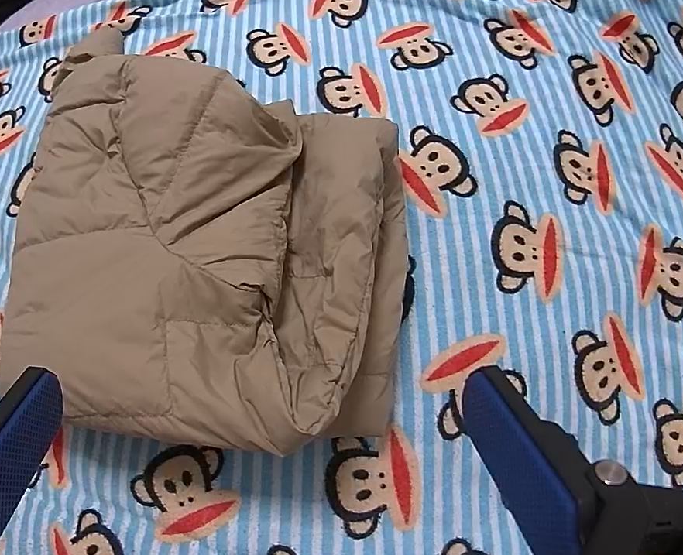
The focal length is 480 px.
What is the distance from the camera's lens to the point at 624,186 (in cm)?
39.2

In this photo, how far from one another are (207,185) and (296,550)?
261 mm

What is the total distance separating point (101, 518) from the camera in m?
0.301

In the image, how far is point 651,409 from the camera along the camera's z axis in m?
0.330

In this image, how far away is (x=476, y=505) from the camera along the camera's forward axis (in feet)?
1.036

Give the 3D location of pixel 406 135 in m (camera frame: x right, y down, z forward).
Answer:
(0.064, -0.132, 0.430)

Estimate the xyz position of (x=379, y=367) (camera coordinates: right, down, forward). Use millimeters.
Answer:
(26, 58, 305)

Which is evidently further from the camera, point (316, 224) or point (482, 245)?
point (482, 245)

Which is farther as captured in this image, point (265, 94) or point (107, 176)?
point (265, 94)

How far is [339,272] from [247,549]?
0.681 feet

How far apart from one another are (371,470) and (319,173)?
213mm

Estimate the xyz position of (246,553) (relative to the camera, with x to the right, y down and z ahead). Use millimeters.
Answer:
(-59, 199, 293)

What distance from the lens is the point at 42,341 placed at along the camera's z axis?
0.249 meters

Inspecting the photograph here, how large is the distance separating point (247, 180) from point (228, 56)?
0.254 m

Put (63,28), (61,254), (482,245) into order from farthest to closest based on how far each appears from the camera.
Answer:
1. (63,28)
2. (482,245)
3. (61,254)

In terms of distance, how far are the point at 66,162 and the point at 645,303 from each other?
19.29 inches

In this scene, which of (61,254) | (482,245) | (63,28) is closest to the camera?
(61,254)

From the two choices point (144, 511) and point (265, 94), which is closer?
point (144, 511)

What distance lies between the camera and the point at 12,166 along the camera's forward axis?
42.4cm

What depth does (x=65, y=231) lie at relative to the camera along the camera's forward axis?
27.9cm

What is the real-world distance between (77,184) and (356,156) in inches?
7.79

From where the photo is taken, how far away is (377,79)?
0.461 meters

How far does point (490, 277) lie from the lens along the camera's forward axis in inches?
14.98
